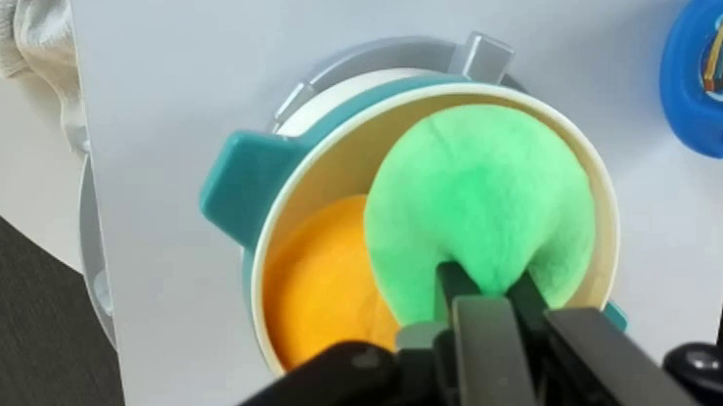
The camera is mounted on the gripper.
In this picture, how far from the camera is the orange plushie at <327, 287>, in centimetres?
It's 21.7 cm away.
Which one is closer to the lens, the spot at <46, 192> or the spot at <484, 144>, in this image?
That would be the spot at <484, 144>.
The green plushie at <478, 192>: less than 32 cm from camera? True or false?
True
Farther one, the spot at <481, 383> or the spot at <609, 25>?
That's the spot at <609, 25>.
